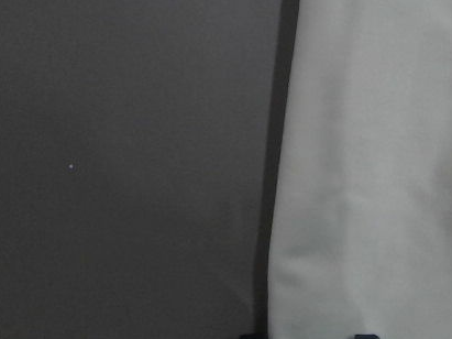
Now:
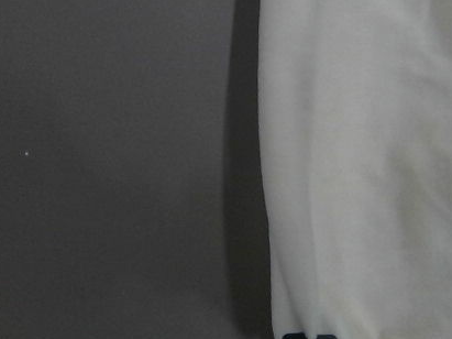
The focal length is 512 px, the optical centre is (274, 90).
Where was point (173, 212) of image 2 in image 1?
[213, 225]
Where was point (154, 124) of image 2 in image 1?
[195, 133]
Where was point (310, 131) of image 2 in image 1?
[357, 142]
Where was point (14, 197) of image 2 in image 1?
[53, 206]
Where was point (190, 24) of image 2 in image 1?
[233, 30]
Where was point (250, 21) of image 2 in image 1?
[294, 27]
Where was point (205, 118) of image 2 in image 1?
[247, 127]
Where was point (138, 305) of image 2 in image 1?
[176, 321]
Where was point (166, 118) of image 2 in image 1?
[208, 126]
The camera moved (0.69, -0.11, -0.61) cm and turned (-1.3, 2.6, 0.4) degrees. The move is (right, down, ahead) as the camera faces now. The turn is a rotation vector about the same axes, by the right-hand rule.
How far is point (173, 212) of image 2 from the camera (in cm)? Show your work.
In image 1: (213, 225)
Lens distortion: small
With the camera's turn undone = (213, 225) rotated by (1.3, -2.6, -0.4) degrees = (191, 214)
Disparity in x = 191 - 173 = 18 px
Pixels from centre = 191 - 274 = -83 px
Depth = (focal length * move right - pixels from centre * move ahead) / disparity = (512 * 0.69 - (-83) * (-0.61)) / 18 = (353.28 - 50.63) / 18 = 302.65 / 18 = 16.8 cm
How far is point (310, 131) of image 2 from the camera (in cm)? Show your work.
In image 1: (357, 142)
Lens distortion: small
With the camera's turn undone = (357, 142) rotated by (1.3, -2.6, -0.4) degrees = (333, 130)
Disparity in x = 333 - 310 = 23 px
Pixels from centre = 333 - 274 = 59 px
Depth = (focal length * move right - pixels from centre * move ahead) / disparity = (512 * 0.69 - 59 * (-0.61)) / 23 = (353.28 - (-35.99)) / 23 = 389.27 / 23 = 16.9 cm
